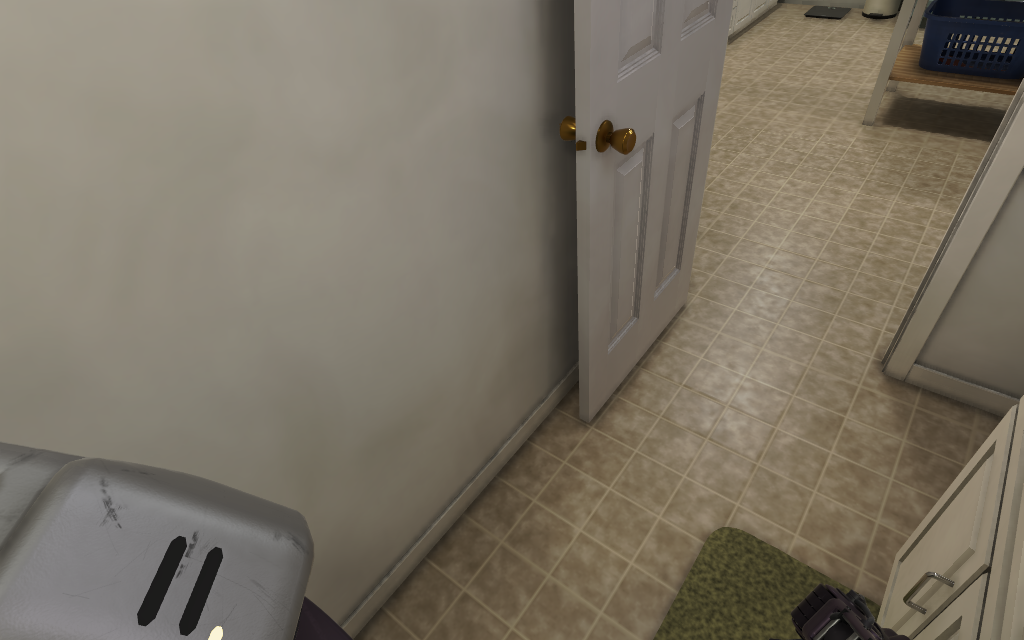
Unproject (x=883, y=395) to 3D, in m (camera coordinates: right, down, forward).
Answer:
(1.177, 0.239, 1.777)

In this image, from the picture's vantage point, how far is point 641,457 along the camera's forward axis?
1687 mm

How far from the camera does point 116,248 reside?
2.172 feet

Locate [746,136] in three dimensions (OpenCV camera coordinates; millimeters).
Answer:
(1334, -1044, 3191)

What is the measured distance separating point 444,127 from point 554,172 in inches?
16.22

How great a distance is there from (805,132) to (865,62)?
4.143 feet

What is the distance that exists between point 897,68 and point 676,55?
2.52 metres

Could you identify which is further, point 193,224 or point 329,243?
point 329,243

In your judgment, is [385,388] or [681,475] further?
[681,475]

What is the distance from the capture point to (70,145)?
1.943 feet

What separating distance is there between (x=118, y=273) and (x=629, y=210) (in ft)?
3.67

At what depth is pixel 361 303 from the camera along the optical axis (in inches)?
39.67

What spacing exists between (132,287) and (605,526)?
4.152 ft

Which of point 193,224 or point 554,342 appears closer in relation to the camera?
point 193,224

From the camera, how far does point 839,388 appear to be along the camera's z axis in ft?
5.95

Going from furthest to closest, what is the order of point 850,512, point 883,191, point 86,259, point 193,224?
point 883,191 > point 850,512 > point 193,224 > point 86,259

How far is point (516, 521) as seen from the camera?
156.9cm

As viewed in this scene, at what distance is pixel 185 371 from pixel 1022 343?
2.00m

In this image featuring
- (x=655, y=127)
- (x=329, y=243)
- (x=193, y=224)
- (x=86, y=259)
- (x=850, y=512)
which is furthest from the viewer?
(x=850, y=512)

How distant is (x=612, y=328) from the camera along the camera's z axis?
1671mm

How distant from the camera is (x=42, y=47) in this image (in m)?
0.55

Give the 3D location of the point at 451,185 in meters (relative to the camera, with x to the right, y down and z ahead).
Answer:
(-0.117, -0.260, 1.084)

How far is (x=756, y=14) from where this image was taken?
4.54 meters
